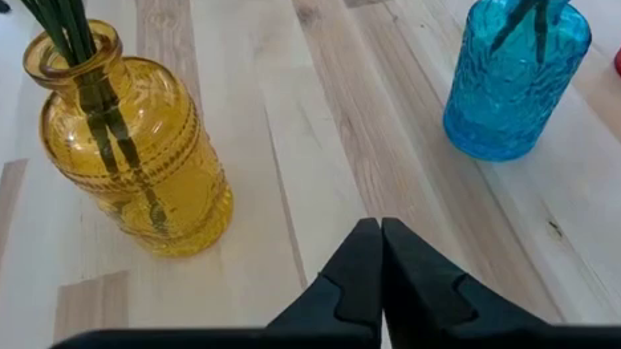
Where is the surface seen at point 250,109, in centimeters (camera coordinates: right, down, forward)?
(-4.2, -4.6, 30.9)

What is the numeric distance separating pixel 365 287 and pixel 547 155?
24.6 centimetres

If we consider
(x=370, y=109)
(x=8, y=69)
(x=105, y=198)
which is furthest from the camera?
(x=8, y=69)

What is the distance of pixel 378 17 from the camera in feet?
1.163

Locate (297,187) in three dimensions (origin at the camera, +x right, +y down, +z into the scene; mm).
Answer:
(-7, 8, 270)

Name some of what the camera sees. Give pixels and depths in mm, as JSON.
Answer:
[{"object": "blue vase", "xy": [518, 57], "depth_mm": 208}]

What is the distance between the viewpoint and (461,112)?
0.255 metres

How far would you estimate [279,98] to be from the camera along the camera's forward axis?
312 millimetres

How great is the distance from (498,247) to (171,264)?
185mm

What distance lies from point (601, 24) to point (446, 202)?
0.222 metres

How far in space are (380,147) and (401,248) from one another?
201 millimetres

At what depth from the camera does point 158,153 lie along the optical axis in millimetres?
186

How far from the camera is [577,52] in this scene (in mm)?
206

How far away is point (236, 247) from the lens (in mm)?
251

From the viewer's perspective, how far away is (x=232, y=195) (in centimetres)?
27.0

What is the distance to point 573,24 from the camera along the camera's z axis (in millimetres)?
205

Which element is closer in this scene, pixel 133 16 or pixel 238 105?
pixel 238 105

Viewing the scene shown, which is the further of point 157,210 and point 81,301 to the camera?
point 81,301
